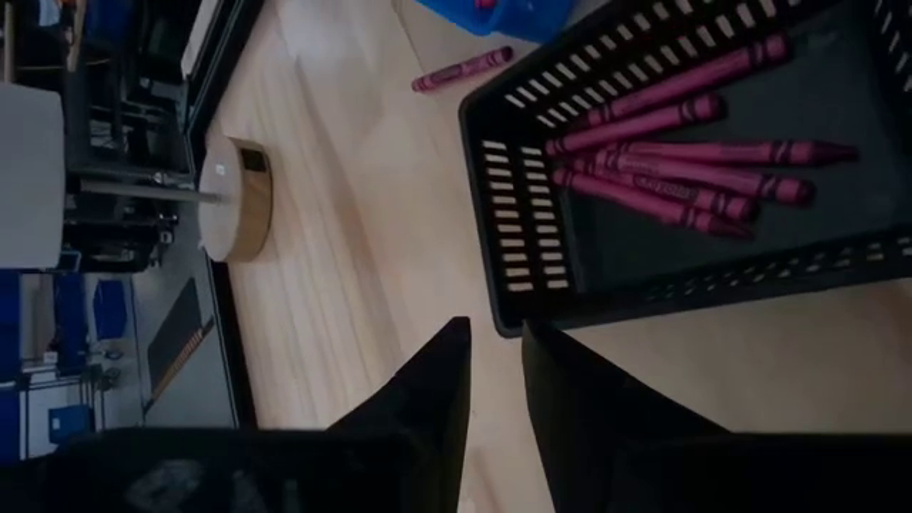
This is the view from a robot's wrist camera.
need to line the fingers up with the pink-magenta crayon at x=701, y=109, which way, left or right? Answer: It's right for the pink-magenta crayon at x=701, y=109.
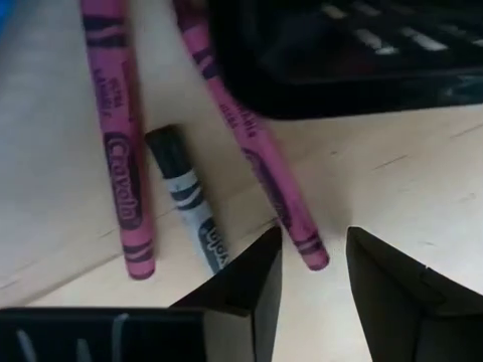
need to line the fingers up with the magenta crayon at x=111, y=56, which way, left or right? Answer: It's left for the magenta crayon at x=111, y=56.
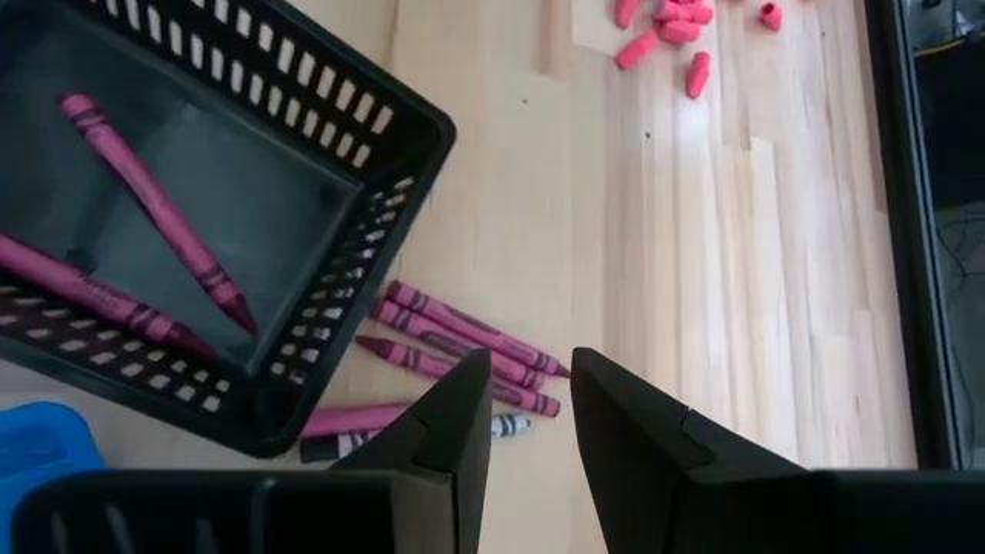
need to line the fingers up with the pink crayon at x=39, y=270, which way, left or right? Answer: It's left for the pink crayon at x=39, y=270.
